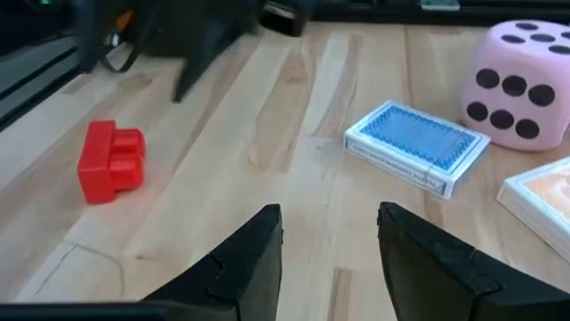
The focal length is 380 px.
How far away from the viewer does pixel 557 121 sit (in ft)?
0.85

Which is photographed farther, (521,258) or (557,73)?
(557,73)

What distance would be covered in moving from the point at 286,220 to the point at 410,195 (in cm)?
8.8

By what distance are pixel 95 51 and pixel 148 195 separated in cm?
10.3

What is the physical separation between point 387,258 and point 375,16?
0.49 m

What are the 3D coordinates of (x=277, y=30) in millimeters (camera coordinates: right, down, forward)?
(-5, -93, 274)

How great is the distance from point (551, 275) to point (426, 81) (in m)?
0.23

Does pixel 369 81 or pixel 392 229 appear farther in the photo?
pixel 369 81

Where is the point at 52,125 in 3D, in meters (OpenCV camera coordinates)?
(-0.216, -0.033, 0.361)

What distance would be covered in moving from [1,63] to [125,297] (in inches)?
122.22

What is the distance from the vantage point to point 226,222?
0.835ft

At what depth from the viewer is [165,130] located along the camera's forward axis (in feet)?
1.13

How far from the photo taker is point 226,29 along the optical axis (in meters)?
0.24

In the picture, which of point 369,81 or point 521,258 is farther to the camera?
point 369,81

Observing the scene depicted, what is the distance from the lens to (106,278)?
0.740ft

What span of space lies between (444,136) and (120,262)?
0.787 ft

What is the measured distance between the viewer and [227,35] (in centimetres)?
25.3

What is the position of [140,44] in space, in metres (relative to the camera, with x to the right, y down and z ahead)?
(-0.153, -0.123, 0.408)

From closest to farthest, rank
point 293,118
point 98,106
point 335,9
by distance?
point 293,118 → point 98,106 → point 335,9

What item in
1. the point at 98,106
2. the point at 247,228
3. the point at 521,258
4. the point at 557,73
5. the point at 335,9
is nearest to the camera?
the point at 247,228

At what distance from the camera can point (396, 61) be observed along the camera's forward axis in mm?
429

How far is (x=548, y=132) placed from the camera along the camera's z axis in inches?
10.53

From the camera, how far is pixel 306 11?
225 millimetres
